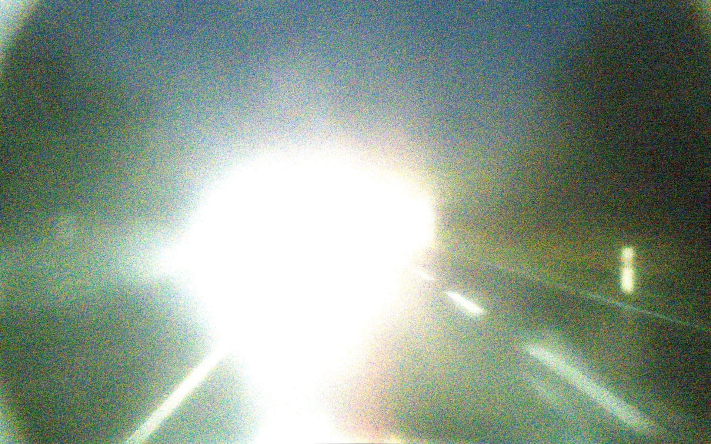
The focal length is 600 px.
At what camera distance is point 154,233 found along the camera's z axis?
138ft

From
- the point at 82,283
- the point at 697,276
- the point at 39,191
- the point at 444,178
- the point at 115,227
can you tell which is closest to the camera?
the point at 82,283

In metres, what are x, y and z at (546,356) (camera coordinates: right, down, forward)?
(2.15, 1.53, 6.95)

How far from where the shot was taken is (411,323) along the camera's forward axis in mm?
8900

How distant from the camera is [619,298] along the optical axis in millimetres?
12050

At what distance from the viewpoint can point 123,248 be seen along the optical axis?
1357 inches

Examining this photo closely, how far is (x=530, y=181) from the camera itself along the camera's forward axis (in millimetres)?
39235

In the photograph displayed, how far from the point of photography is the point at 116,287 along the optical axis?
44.2ft

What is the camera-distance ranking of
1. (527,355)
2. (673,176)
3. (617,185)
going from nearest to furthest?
1. (527,355)
2. (673,176)
3. (617,185)

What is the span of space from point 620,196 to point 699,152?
779cm

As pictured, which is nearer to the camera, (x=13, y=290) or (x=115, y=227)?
(x=13, y=290)

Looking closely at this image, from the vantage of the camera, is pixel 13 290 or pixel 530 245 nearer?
pixel 13 290

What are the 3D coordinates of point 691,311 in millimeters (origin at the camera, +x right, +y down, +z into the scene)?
(5408, 1447, 9777)

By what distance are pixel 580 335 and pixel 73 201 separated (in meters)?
30.7

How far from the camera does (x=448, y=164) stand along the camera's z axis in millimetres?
56805

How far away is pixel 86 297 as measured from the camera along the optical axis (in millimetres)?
12169

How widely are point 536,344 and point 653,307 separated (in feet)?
14.5

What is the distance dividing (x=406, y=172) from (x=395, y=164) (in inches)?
50.4

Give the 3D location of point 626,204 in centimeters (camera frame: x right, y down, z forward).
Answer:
(1134, -55, 2554)

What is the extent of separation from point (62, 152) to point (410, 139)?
33930 millimetres

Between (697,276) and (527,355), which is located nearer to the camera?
(527,355)

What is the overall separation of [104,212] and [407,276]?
2940cm

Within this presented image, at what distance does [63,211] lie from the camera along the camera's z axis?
3213 cm
